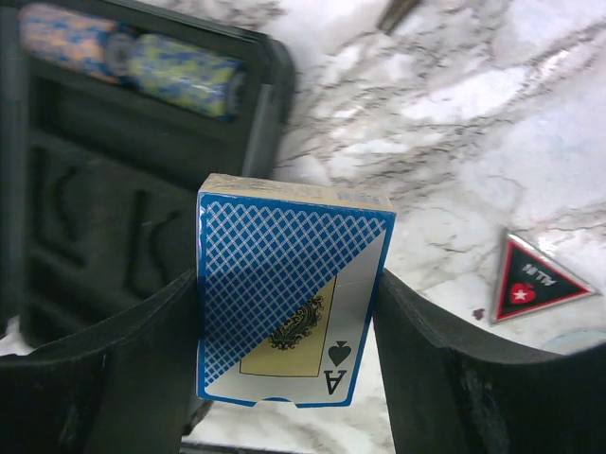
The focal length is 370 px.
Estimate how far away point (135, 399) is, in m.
0.08
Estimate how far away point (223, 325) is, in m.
0.14
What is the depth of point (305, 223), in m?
0.12
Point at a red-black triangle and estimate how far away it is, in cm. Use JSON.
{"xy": [533, 283], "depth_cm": 24.4}
